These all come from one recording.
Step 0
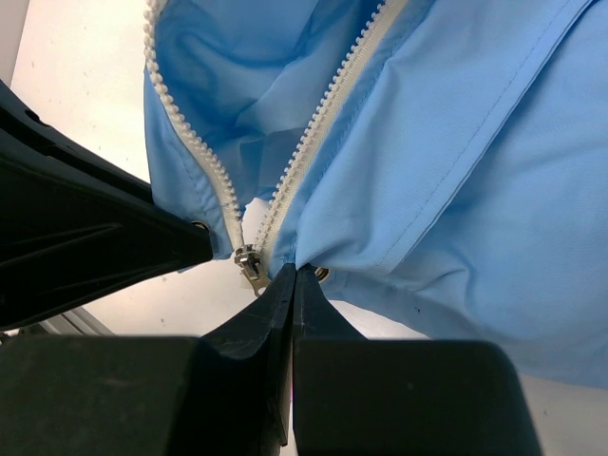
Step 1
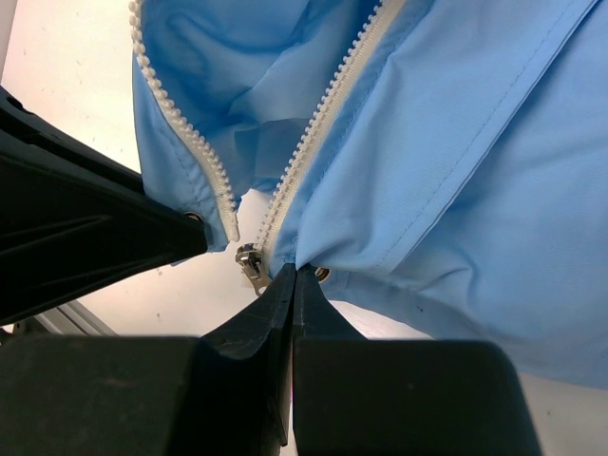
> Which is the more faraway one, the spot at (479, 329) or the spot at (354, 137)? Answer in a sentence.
The spot at (479, 329) is farther.
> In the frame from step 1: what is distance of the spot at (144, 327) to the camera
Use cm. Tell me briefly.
Depth: 35.0 cm.
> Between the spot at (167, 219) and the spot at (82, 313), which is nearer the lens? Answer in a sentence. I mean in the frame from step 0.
The spot at (167, 219) is closest.
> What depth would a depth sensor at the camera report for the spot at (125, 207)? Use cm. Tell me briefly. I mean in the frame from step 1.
13.6 cm from the camera.
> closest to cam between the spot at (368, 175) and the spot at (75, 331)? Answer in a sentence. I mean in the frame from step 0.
The spot at (368, 175) is closer to the camera.
